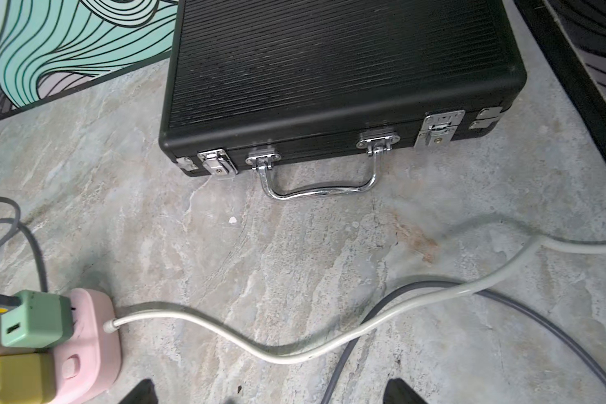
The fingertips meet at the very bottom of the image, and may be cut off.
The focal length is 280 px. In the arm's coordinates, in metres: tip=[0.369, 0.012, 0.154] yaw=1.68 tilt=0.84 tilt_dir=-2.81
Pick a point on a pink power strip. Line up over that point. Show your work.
Pink power strip: at (87, 358)
Spot straight below the gripper: (307, 367)
Offset right in the picture ≈ -0.197 m
Offset up in the picture ≈ 0.003 m
Picture right, in the arm's axes = (cos(yaw), sin(yaw)) = (cos(1.68), sin(1.68)) = (-0.109, 0.994)
Picture up, in the arm's axes = (-sin(yaw), cos(yaw)) = (-0.994, -0.109)
Move = offset right × picture right + offset up × picture up = -0.197 × (-0.109, 0.994) + 0.003 × (-0.994, -0.109) = (0.018, -0.196) m
Target = tip + move = (0.369, 0.012) + (0.018, -0.196) = (0.387, -0.184) m
Length of the move = √(0.018² + (-0.196)²) = 0.197 m
Lined up before moving (within 0.02 m)? 0.197 ≥ 0.02, so no
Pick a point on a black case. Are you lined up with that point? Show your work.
Black case: at (291, 73)
Spot straight below the gripper: (307, 367)
Offset right in the picture ≈ 0.001 m
Offset up in the picture ≈ 0.231 m
Picture right, in the arm's axes = (cos(yaw), sin(yaw)) = (cos(1.68), sin(1.68)) = (-0.109, 0.994)
Picture up, in the arm's axes = (-sin(yaw), cos(yaw)) = (-0.994, -0.109)
Move = offset right × picture right + offset up × picture up = 0.001 × (-0.109, 0.994) + 0.231 × (-0.994, -0.109) = (-0.230, -0.024) m
Target = tip + move = (0.369, 0.012) + (-0.230, -0.024) = (0.139, -0.012) m
Length of the move = √((-0.230)² + (-0.024)²) = 0.231 m
Lined up (within 0.02 m)? 0.231 ≥ 0.02, so no
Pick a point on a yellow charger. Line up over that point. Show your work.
Yellow charger: at (19, 380)
Spot straight below the gripper: (307, 367)
Offset right in the picture ≈ -0.229 m
Offset up in the picture ≈ -0.012 m
Picture right, in the arm's axes = (cos(yaw), sin(yaw)) = (cos(1.68), sin(1.68)) = (-0.109, 0.994)
Picture up, in the arm's axes = (-sin(yaw), cos(yaw)) = (-0.994, -0.109)
Move = offset right × picture right + offset up × picture up = -0.229 × (-0.109, 0.994) + (-0.012) × (-0.994, -0.109) = (0.037, -0.226) m
Target = tip + move = (0.369, 0.012) + (0.037, -0.226) = (0.406, -0.214) m
Length of the move = √(0.037² + (-0.226)²) = 0.229 m
Lined up before moving (within 0.02 m)? 0.229 ≥ 0.02, so no
